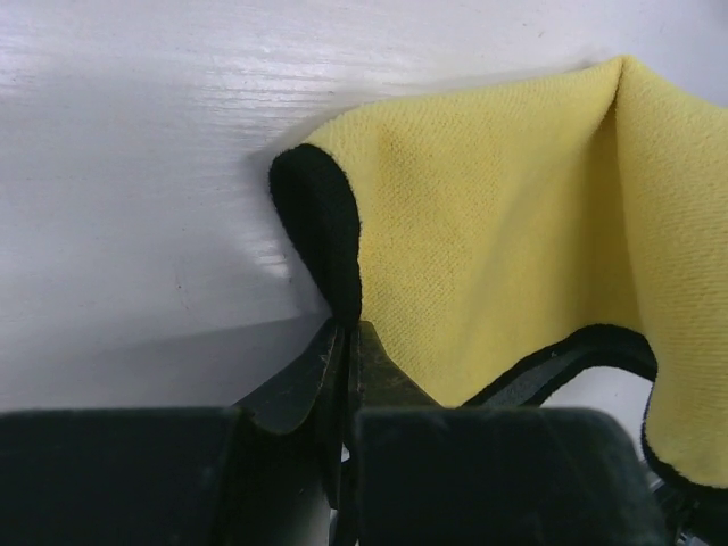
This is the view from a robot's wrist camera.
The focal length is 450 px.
is pixel column 241, row 337 further away than 20 cm from cam
Answer yes or no.
no

is pixel column 148, row 118 further away than 5 cm from cam
Answer yes or no.
yes

is pixel column 543, row 283 further away than 40 cm from cam
Answer yes or no.
no

is pixel column 373, row 190 further away than 20 cm from cam
Answer yes or no.
no

is pixel column 462, row 265 further away than 30 cm from cam
Answer yes or no.
no

is pixel column 157, row 302 further away than 5.9 cm from cam
Answer yes or no.
yes

In this image, is pixel column 594, row 209 over 40 cm away from the camera? Answer yes or no.
no

